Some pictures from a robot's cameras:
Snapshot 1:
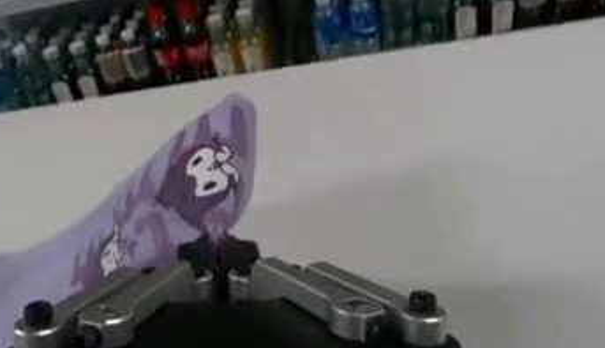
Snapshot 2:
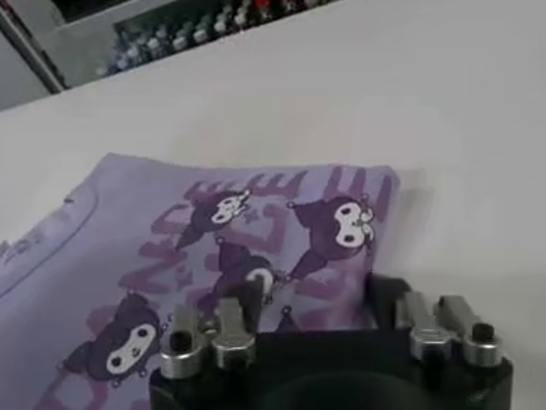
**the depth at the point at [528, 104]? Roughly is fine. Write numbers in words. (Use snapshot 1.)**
four hundred thirty-six millimetres

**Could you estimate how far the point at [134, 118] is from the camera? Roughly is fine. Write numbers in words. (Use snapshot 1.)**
five hundred twenty-three millimetres

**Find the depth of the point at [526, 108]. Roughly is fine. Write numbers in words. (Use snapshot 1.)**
four hundred thirty-five millimetres

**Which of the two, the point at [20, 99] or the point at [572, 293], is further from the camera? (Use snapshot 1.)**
the point at [20, 99]

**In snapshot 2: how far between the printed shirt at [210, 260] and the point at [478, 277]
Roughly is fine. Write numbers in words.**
one hundred sixty millimetres

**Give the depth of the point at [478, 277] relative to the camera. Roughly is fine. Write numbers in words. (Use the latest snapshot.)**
two hundred twenty-four millimetres

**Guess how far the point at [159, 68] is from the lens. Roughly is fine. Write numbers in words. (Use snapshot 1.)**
one thousand four hundred twenty-nine millimetres

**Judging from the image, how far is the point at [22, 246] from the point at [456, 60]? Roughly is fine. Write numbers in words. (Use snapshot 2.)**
three hundred ninety-two millimetres

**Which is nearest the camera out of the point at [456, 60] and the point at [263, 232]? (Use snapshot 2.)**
the point at [263, 232]

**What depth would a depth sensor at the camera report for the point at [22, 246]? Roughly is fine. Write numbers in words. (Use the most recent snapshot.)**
three hundred eighty-seven millimetres

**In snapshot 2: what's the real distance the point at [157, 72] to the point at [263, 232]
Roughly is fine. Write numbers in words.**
three hundred eighty-five millimetres

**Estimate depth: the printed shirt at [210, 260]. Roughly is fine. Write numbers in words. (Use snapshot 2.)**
two hundred ninety-four millimetres

